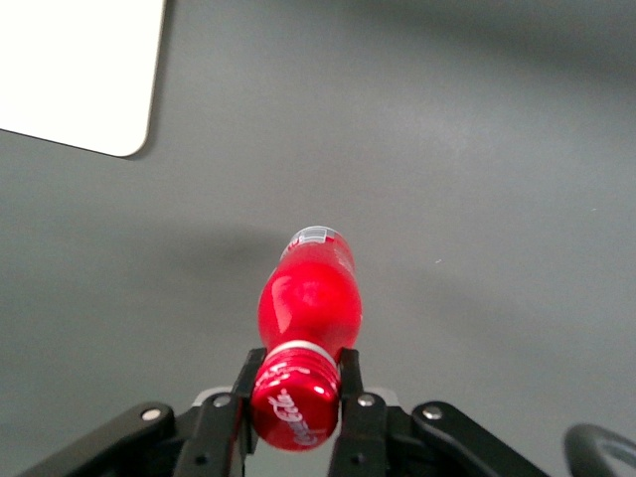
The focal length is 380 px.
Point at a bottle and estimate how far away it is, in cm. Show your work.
Pixel: (310, 305)
Endpoints: (260, 335), (354, 342)
Span in the image = sqrt((354 - 260)^2 + (342 - 335)^2) = 94 px
True span ≈ 4.1 cm
Depth = focal length * true span / span in the image = 380 * 4.1 / 94 = 16.6 cm
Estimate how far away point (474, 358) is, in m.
0.508
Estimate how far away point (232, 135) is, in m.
0.464
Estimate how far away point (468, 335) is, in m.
0.502
